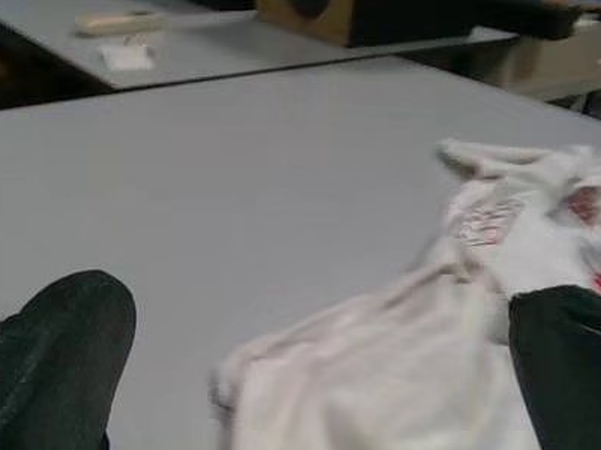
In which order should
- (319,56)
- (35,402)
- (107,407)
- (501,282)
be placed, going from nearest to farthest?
(35,402)
(107,407)
(501,282)
(319,56)

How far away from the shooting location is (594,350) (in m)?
0.078

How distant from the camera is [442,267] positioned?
0.296 m

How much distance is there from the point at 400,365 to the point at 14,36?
0.781 meters

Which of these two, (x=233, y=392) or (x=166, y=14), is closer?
(x=233, y=392)

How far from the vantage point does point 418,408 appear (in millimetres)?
216

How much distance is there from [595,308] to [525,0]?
1.012 metres

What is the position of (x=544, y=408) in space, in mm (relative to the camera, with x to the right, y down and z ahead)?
(36, 27, 91)

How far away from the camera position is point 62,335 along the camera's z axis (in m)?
0.074

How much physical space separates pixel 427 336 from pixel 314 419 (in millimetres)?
56

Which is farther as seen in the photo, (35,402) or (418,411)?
(418,411)

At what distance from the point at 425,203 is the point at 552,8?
0.676 m

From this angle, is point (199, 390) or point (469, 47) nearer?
point (199, 390)

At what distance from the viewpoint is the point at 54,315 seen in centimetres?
7.7

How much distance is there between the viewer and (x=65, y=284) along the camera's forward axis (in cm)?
8.8

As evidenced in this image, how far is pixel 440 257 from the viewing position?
0.306m

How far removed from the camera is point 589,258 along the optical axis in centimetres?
33.6

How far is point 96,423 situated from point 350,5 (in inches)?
31.32

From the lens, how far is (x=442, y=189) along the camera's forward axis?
45.3 cm

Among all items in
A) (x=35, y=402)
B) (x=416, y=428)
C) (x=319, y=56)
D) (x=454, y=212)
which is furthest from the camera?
(x=319, y=56)

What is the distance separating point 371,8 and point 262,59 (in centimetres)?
17.2

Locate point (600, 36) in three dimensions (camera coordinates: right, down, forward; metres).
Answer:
(0.539, -0.338, 1.154)

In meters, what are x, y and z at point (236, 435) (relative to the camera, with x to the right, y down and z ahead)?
(-0.023, 0.076, 0.217)
